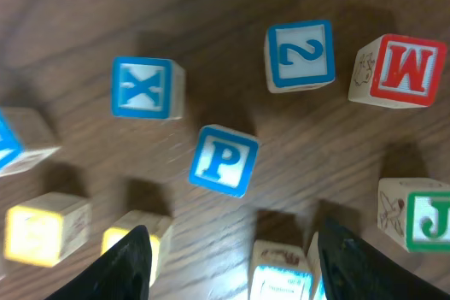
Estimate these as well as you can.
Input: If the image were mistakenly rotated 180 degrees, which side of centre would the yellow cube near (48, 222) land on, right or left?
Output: right
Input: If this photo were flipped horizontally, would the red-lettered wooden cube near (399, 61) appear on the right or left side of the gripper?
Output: left
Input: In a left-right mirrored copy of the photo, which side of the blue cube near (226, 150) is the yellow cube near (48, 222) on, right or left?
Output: right
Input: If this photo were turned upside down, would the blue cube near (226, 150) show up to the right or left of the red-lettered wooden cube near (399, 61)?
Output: right
